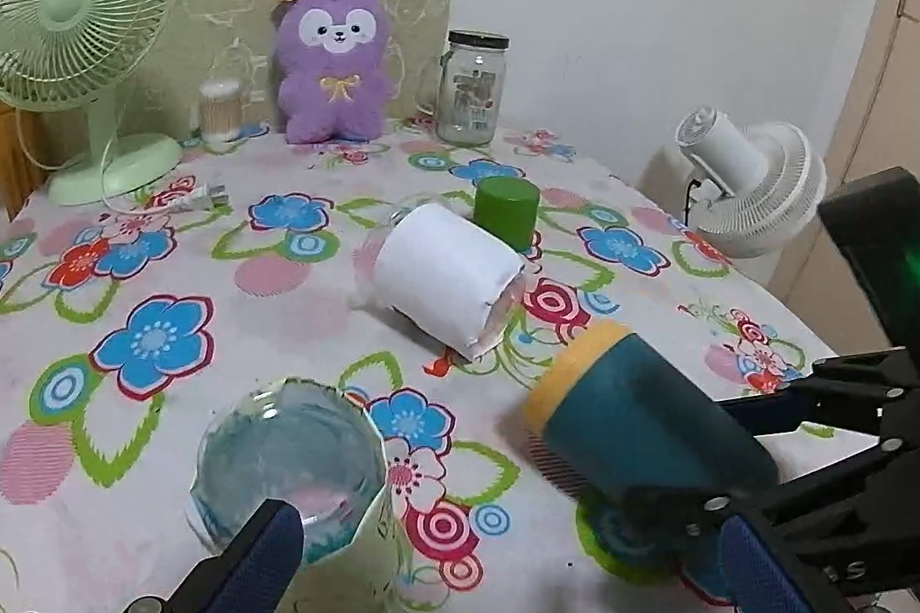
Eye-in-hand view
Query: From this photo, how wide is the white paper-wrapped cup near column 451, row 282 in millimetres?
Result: 63
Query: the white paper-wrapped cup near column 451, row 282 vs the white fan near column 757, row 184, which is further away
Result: white fan
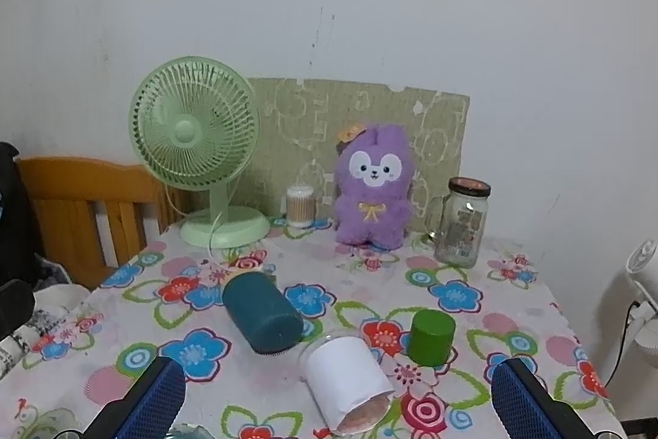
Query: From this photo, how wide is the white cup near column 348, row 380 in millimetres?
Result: 65
